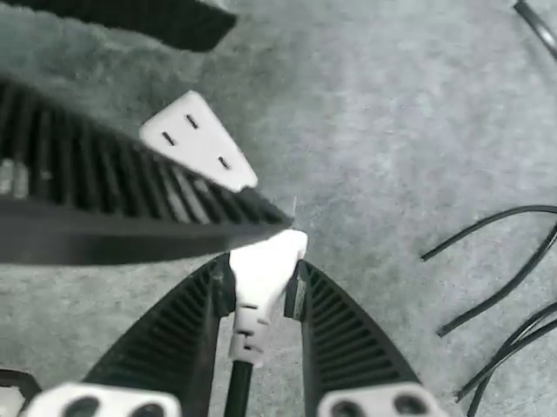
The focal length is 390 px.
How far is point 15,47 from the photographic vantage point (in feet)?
0.533

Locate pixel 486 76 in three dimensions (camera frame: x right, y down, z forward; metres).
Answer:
(0.105, -0.070, 0.207)

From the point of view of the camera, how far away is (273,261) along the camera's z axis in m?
0.116

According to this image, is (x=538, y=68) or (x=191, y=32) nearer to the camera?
(x=191, y=32)

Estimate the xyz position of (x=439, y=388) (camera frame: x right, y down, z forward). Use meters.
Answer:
(0.102, 0.120, 0.262)

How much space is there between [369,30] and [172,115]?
0.102 m

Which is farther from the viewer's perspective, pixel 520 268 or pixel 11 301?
pixel 520 268

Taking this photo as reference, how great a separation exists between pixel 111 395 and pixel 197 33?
8.4cm

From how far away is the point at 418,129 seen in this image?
0.208m

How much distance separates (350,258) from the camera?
0.222 m

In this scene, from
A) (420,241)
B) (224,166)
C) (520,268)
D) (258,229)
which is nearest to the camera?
(258,229)

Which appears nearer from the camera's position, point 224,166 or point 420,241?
point 224,166

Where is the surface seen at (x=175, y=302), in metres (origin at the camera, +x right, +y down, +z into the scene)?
(-0.029, 0.024, 0.100)

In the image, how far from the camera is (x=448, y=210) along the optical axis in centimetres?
22.5

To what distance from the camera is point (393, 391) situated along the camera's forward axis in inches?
2.96

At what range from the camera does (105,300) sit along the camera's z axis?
7.87 inches

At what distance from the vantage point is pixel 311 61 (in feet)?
0.614

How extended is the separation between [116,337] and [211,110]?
0.129m

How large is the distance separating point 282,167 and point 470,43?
11.5cm

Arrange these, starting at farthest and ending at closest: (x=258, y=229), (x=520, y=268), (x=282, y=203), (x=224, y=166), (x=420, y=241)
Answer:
(x=520, y=268) → (x=420, y=241) → (x=282, y=203) → (x=224, y=166) → (x=258, y=229)

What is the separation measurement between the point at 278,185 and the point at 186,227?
0.136m

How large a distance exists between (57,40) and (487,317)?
11.06 inches

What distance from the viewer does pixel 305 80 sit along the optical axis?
18.9cm
